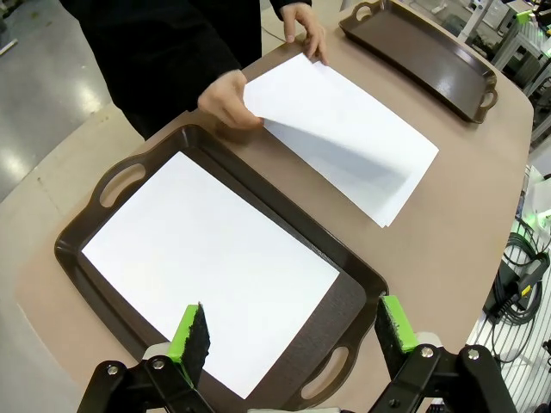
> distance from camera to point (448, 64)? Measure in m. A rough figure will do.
Approx. 0.65 metres
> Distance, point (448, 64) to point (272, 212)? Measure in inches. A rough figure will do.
Approx. 25 inches
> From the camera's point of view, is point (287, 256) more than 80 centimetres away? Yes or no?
No
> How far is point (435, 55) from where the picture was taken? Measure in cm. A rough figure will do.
Approx. 65 centimetres
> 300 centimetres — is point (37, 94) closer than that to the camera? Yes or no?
Yes
